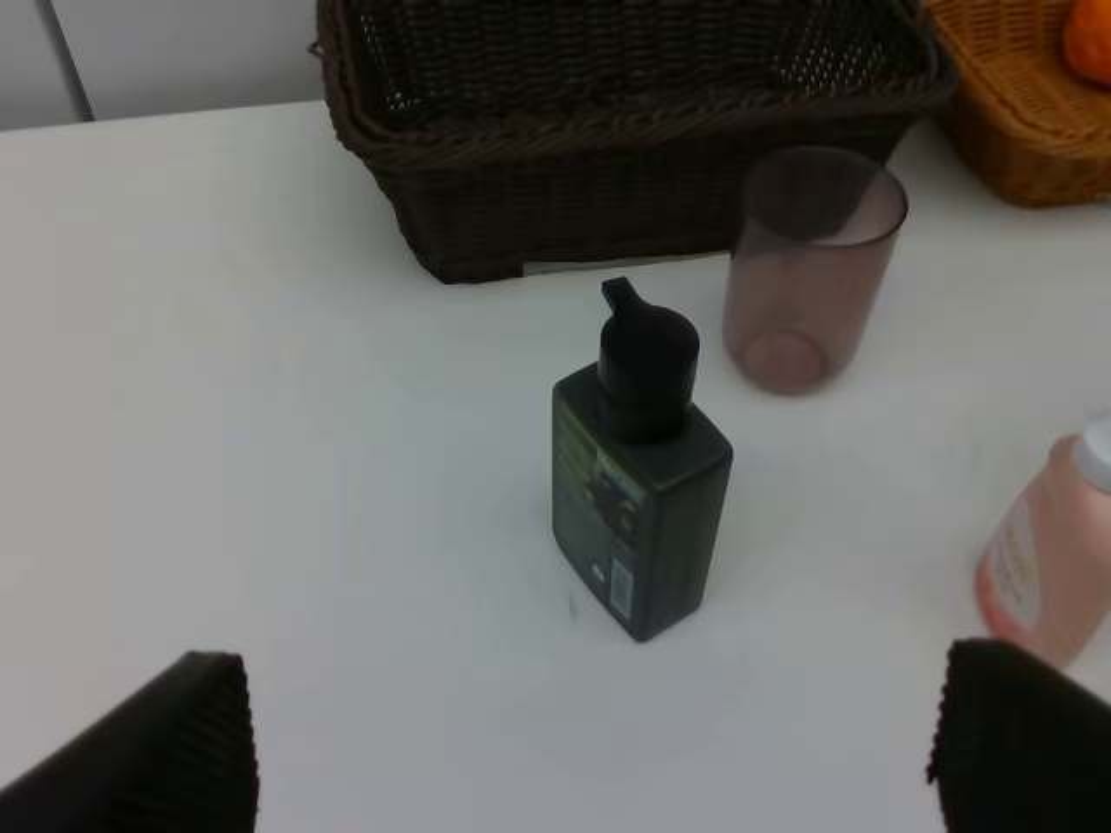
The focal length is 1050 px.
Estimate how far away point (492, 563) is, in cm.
43.3
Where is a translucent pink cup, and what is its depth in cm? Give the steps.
Pixel: (811, 269)
Opposite edges: (756, 386), (843, 149)
Span in pixels = √((843 − 756)² + (386 − 149)²) = 252 px
True span ≈ 11.1 cm
Depth = focal length × true span ÷ span in pixels = 1050 × 11.1 ÷ 252 = 46.2 cm
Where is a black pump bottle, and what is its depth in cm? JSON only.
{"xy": [639, 495], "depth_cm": 34.1}
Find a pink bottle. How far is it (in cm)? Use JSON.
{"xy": [1051, 556], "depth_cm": 36.9}
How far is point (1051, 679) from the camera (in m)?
0.11
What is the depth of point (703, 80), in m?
0.64
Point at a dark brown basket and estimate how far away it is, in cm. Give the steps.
Pixel: (660, 191)
Opposite edges: (341, 142), (898, 142)
Span in pixels = 898 − 341 = 557 px
True span ≈ 26.2 cm
Depth = focal length × true span ÷ span in pixels = 1050 × 26.2 ÷ 557 = 49.4 cm
